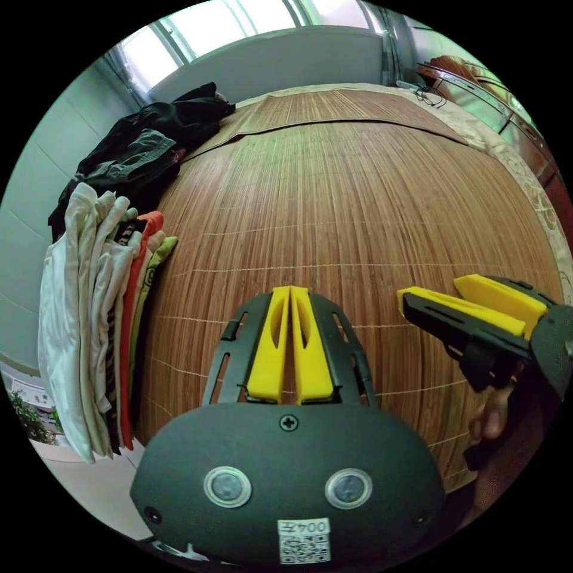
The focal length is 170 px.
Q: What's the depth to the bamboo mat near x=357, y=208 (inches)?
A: Around 10.5 in
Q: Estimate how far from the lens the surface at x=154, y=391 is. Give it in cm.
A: Around 24.5 cm
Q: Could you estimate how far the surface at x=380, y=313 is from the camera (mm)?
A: Around 207 mm
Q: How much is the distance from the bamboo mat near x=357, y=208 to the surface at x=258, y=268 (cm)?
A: Around 20.7 cm
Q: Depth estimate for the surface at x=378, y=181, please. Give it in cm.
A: Around 27.8 cm
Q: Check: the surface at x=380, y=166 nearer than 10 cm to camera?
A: Nope
